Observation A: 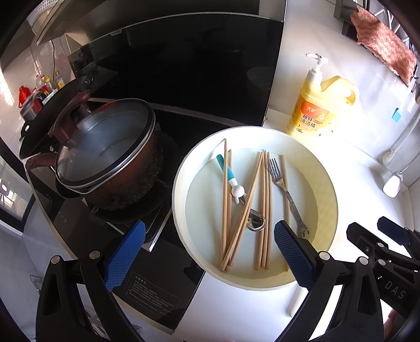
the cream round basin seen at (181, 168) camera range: 10in
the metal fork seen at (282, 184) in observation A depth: 12in
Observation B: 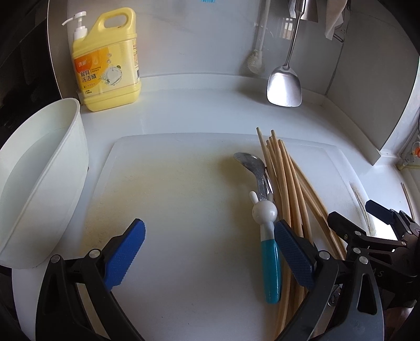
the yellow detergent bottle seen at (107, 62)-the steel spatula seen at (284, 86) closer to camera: the yellow detergent bottle
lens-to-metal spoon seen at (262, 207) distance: 5in
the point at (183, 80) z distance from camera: 13in
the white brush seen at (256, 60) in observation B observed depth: 12in
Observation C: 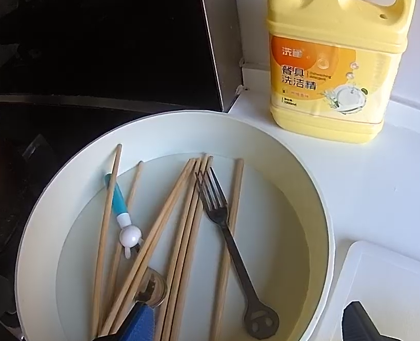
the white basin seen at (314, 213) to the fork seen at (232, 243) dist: 3in
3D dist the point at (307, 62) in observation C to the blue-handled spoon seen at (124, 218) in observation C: 9in
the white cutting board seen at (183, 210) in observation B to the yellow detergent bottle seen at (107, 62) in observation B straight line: 12in
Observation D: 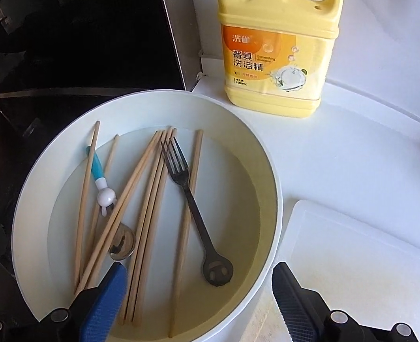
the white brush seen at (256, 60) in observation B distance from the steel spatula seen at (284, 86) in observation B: 4in
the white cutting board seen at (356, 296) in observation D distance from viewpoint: 8in
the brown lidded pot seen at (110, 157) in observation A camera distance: 11in
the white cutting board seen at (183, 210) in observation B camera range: 6in
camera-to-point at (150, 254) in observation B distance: 4in
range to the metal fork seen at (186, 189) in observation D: 10in
